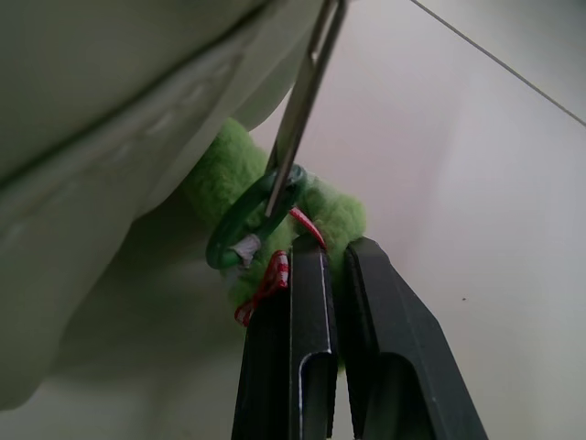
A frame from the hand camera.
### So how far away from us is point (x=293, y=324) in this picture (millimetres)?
approximately 62 millimetres

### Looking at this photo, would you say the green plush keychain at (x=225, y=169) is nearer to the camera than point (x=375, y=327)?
no

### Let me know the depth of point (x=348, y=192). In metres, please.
approximately 0.12 metres

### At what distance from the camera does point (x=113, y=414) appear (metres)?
approximately 0.08 metres

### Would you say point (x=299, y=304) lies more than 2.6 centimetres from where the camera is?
yes

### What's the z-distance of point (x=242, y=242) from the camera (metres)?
approximately 0.08 metres

